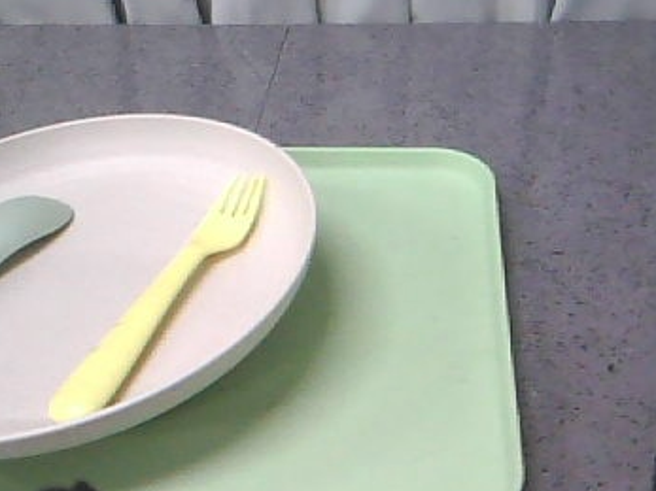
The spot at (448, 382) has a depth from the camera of 0.39 m.
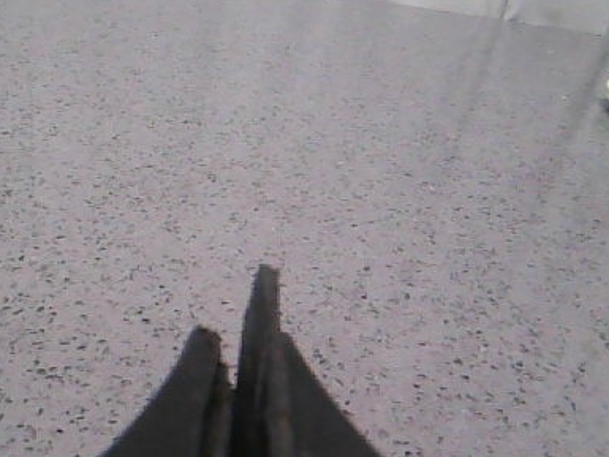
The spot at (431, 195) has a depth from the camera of 0.36 m.
